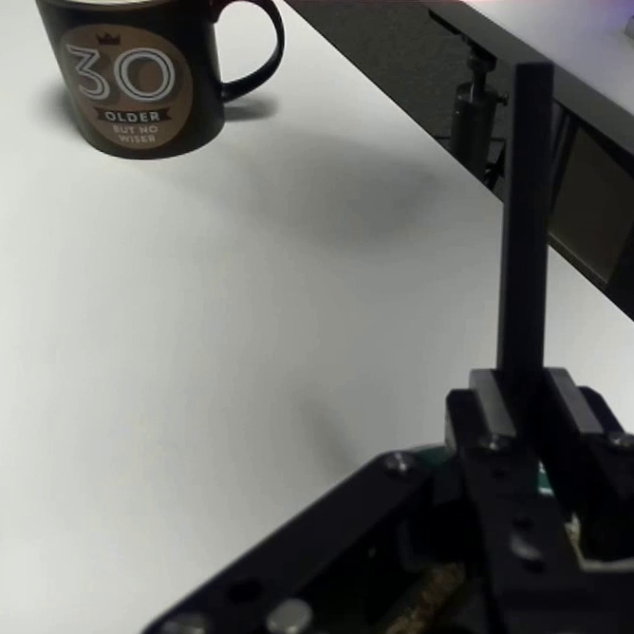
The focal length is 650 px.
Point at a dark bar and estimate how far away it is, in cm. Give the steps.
Location: (525, 207)
Edges: (519, 387), (532, 62)
Apparent span = sqrt((532 - 519)^2 + (387 - 62)^2) = 325 px
Real span ≈ 8.1 cm
Depth = focal length * real span / apparent span = 650 * 8.1 / 325 = 16.2 cm
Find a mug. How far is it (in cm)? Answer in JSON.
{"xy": [133, 46], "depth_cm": 33.3}
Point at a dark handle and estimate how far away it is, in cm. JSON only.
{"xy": [234, 88], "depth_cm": 40.0}
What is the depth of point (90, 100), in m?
0.357
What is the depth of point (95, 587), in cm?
22.1
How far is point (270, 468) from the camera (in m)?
0.254
